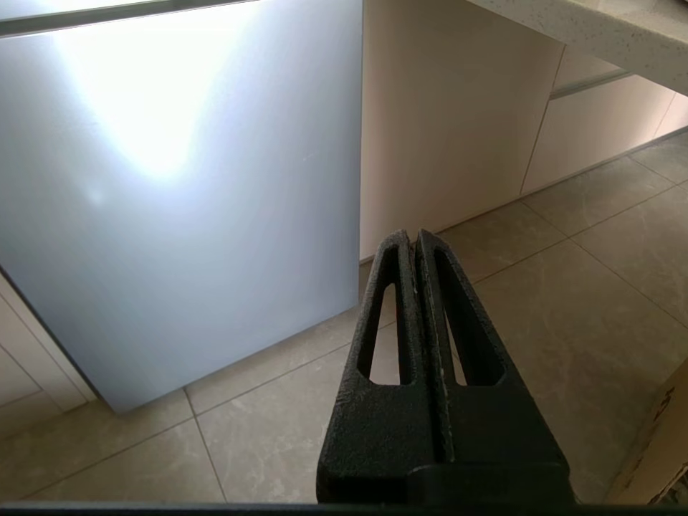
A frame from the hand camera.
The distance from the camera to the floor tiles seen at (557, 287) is 1.29 meters.
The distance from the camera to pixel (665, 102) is 1.56 meters.
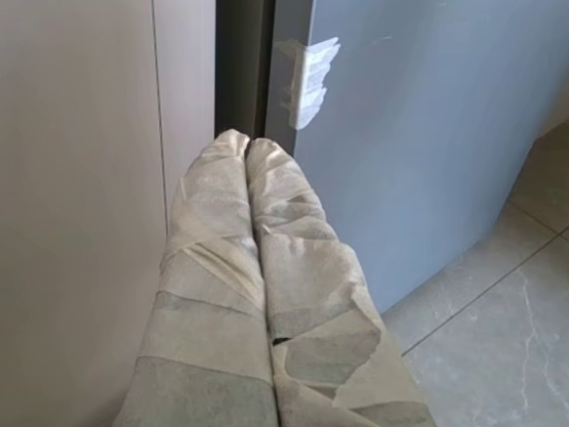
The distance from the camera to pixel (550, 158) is 1.57 meters.
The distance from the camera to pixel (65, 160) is 0.57 meters.
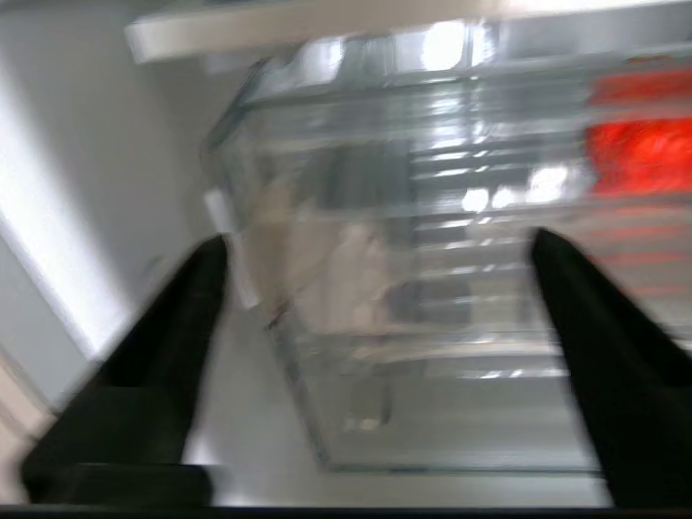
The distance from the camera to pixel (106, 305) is 0.12 meters.
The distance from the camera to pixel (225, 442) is 0.17 meters.
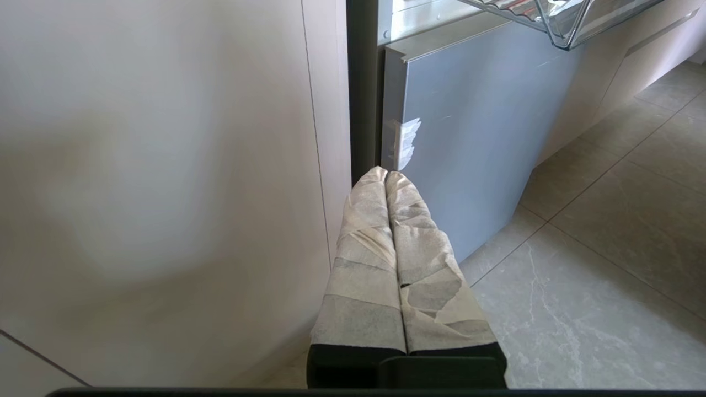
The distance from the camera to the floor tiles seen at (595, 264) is 1.18 meters.
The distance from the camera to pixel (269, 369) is 0.93 meters.
